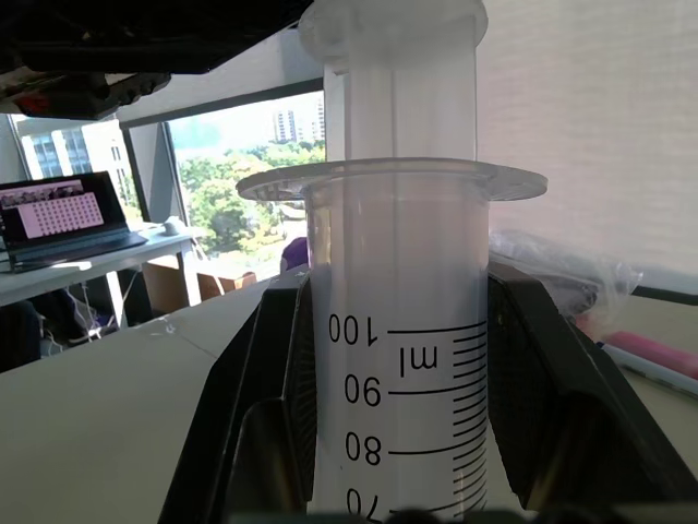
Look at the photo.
Find the distance between the syringe near 397,328 and the laptop near 65,218. -> 152.5cm
Is the syringe near 397,328 or is the laptop near 65,218 the farther one from the camera? -> the laptop
What's the camera's distance to pixel 629,358? -> 39.5cm
What's the distance to pixel 461,82 from the camera position? -> 8.5cm
Which one is more in the foreground, pixel 131,82 or pixel 253,18? -> pixel 253,18
Find out if pixel 345,424 is farther than 5cm from the camera
True or false? -> true
distance from pixel 131,82 to pixel 582,119? -> 70.6cm
